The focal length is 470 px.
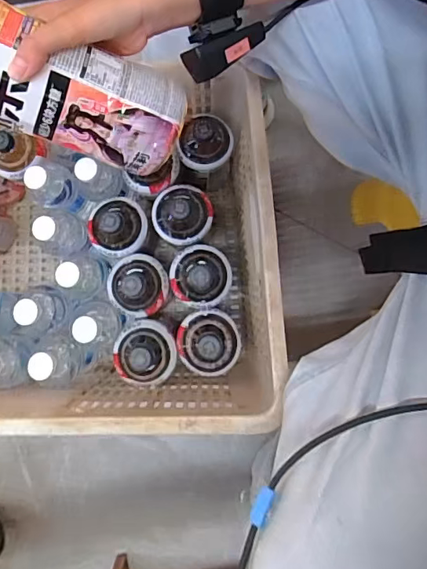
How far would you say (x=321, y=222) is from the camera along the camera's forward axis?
0.853 meters

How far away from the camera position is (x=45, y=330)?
701 mm

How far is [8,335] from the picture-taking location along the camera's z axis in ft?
2.251

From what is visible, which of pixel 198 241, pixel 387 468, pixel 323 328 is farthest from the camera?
pixel 323 328

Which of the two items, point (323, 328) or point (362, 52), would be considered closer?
point (362, 52)

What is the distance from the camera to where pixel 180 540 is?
0.852 metres

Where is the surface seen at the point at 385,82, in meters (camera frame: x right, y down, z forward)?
(0.162, -0.197, 0.422)

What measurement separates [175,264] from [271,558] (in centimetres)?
36.9

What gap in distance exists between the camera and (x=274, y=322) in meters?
0.531

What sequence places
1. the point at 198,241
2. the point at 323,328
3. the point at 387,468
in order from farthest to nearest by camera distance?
the point at 323,328, the point at 198,241, the point at 387,468

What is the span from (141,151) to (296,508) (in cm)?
27.8

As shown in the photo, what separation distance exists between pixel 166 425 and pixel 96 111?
340 millimetres

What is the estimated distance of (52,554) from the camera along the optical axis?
2.780 ft

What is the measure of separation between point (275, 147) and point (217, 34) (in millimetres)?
489

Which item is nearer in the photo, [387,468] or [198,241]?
[387,468]

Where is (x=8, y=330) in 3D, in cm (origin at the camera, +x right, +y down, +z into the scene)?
(-29.4, 5.1, 68.4)

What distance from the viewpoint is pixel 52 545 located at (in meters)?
0.848

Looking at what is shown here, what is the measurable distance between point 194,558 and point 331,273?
49.5cm

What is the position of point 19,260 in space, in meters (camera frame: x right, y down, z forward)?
(-0.351, -0.058, 0.836)

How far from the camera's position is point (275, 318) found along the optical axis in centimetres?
53.0

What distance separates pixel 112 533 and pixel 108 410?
388 mm

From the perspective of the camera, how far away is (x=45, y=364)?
60.7cm
